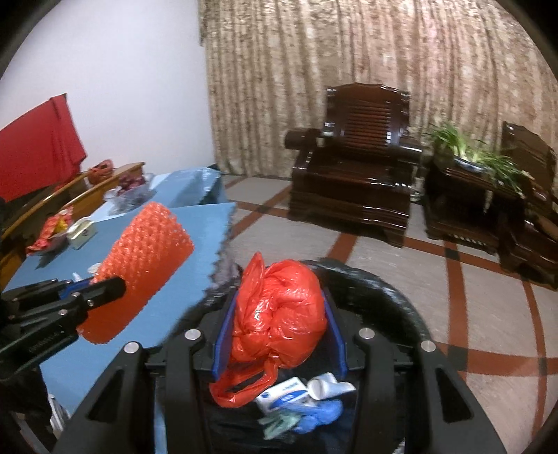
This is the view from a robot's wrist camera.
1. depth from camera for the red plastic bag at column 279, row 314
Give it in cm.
9.4cm.
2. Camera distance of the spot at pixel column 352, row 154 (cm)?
155.3cm.
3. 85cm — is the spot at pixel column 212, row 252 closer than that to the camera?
Yep.
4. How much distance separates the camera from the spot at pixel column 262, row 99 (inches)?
76.1in.
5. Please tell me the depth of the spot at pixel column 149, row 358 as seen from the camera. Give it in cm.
6.2cm.
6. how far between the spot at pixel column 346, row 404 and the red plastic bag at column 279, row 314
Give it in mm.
374mm.
